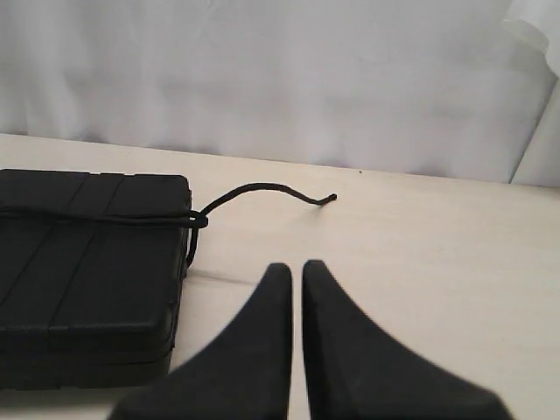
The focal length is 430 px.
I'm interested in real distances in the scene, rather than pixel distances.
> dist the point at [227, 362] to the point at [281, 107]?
66.0 cm
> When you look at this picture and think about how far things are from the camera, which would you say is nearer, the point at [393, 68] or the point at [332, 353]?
It looks like the point at [332, 353] is nearer.
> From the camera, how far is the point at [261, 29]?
I'd estimate 65.1 cm.
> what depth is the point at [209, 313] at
Somewhere near 40.2 cm.
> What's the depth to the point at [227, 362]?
It's 6.8 cm away.
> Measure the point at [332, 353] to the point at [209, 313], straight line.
Best guess: 34.9 cm.
